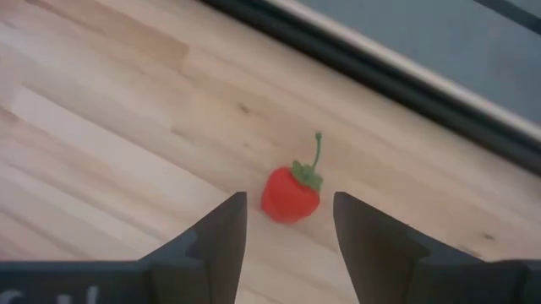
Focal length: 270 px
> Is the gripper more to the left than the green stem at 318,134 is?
Yes.
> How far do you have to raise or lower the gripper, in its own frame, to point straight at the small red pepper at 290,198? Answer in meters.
Down: 0.04 meters.
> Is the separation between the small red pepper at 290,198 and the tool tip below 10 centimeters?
Yes.
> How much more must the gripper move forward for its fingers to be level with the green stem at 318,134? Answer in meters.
0.12 meters.
